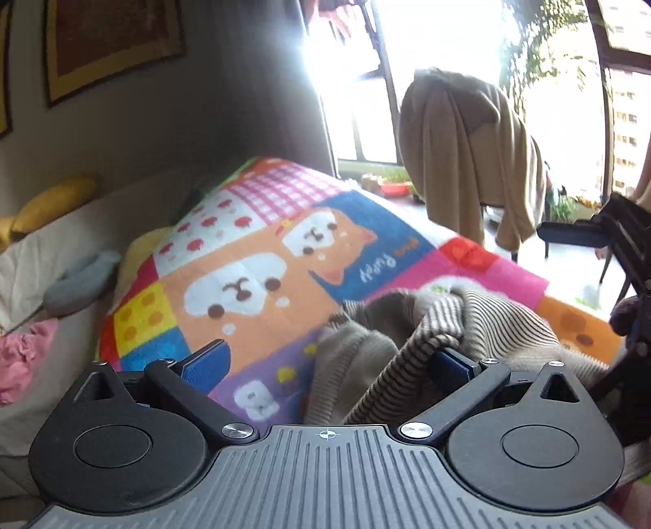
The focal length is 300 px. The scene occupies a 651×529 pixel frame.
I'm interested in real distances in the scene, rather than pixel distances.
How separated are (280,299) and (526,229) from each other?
1081 mm

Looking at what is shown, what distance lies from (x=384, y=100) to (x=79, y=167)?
2635 millimetres

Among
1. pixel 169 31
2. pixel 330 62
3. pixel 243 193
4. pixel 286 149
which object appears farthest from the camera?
pixel 330 62

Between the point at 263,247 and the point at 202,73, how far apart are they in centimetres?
115.0

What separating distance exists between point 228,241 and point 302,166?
30.6 centimetres

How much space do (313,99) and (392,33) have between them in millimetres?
2279

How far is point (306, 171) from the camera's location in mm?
649

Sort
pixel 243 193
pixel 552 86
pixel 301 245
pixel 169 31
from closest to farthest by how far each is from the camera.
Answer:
pixel 301 245
pixel 243 193
pixel 169 31
pixel 552 86

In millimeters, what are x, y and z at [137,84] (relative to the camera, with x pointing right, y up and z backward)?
(-819, 809, -951)

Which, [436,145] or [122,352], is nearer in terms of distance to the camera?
[122,352]

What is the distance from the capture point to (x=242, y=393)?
12.17 inches

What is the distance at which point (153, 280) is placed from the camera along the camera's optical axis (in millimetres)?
426

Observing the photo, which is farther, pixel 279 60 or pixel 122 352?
pixel 279 60

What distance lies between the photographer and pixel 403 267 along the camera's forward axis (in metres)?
0.463

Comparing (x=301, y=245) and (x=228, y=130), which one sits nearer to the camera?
(x=301, y=245)

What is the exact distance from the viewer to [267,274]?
434mm

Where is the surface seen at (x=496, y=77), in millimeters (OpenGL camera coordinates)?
(1091, 1229, -1433)

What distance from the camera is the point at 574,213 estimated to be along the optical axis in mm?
1405

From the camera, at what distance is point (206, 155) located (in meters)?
1.228

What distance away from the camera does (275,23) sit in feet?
1.871

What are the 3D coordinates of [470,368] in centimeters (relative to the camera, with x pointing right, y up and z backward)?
(5.2, -3.5, -9.7)

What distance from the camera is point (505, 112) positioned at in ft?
2.760

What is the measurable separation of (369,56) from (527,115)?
1716 mm
